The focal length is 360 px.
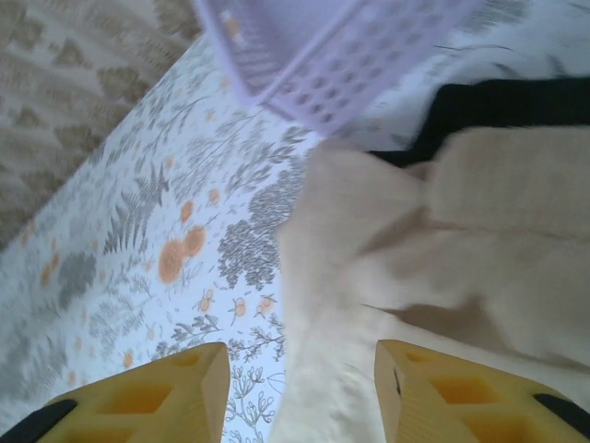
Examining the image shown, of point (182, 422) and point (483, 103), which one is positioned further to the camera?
point (483, 103)

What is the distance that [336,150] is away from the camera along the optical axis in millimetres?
207

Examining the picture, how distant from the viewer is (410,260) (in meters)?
0.147

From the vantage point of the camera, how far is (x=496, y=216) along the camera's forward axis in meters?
0.130

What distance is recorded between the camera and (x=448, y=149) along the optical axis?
0.161m

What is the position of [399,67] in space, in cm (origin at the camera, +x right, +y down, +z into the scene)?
(7.0, -10.5, 24.5)

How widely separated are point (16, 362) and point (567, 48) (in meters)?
0.808

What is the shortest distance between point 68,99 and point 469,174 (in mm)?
568

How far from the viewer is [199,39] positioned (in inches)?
17.77

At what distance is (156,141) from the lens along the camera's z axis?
461 millimetres

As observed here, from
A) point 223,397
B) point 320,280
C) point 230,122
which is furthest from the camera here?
point 230,122

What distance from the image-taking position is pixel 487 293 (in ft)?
0.385

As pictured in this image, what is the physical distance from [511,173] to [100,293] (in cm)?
48.4

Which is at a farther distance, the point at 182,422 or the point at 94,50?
the point at 94,50

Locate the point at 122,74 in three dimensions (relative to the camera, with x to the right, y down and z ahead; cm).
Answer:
(-24.7, -20.6, 50.1)

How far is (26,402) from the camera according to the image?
0.532 m

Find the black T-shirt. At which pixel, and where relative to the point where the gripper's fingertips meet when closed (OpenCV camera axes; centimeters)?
(515, 106), offset (11.3, -9.5, 9.3)

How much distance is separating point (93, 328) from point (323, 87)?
1.371 ft
